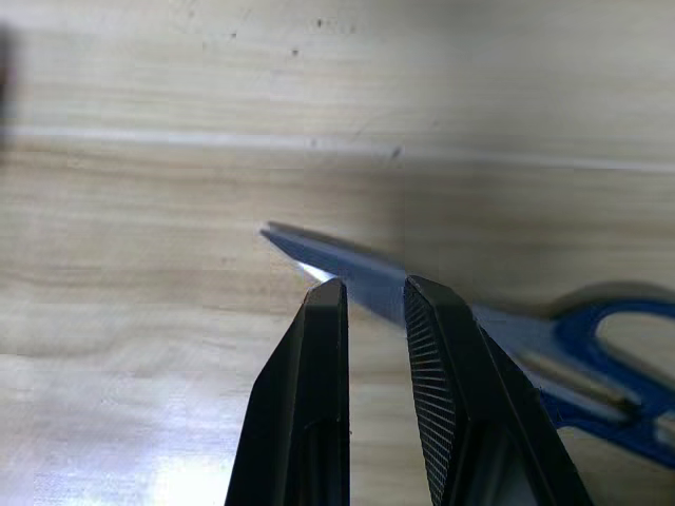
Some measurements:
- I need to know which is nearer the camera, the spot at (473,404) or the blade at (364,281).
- the spot at (473,404)
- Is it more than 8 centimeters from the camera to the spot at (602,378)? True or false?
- true
